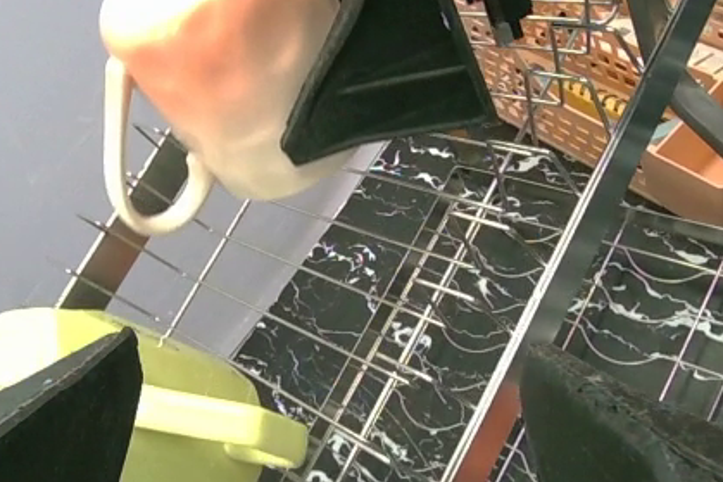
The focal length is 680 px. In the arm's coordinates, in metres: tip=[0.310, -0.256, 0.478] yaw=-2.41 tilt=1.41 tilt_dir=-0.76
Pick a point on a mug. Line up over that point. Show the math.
Mug: pixel (218, 14)
Going straight down, the gripper lands at: (466, 456)
Offset right in the picture ≈ -0.041 m
Offset up in the picture ≈ 0.127 m
Picture right, in the arm's axes = (cos(yaw), sin(yaw)) = (cos(-2.41), sin(-2.41)) = (-0.744, -0.668)
Picture up, in the arm's axes = (-sin(yaw), cos(yaw)) = (0.668, -0.744)
Move = offset right × picture right + offset up × picture up = -0.041 × (-0.744, -0.668) + 0.127 × (0.668, -0.744) = (0.115, -0.067) m
Goal = tip + move = (0.310, -0.256) + (0.115, -0.067) = (0.425, -0.323) m
Distance to move = √(0.115² + (-0.067)²) = 0.133 m
Lined up to begin with (within 0.02 m)? 0.133 ≥ 0.02, so no
